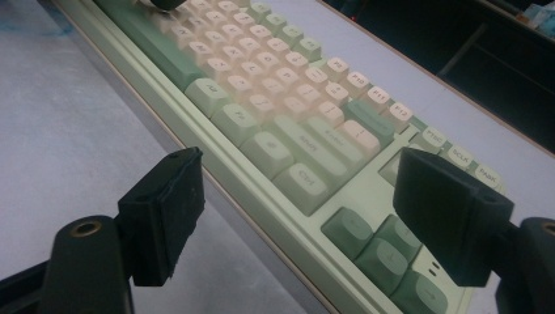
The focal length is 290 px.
Q: Work out how far the surface at 270,34 is from the green arrow keys at 385,253.
A: 169 mm
Q: Who's farther from the camera here, the surface at 364,106 or the green arrow keys at 385,253?
A: the surface at 364,106
Q: Which is closest to the camera between the surface at 412,274 and the surface at 530,64?
A: the surface at 412,274
Q: Of the surface at 355,263 and the surface at 128,32, which sits deeper in the scene?
A: the surface at 128,32
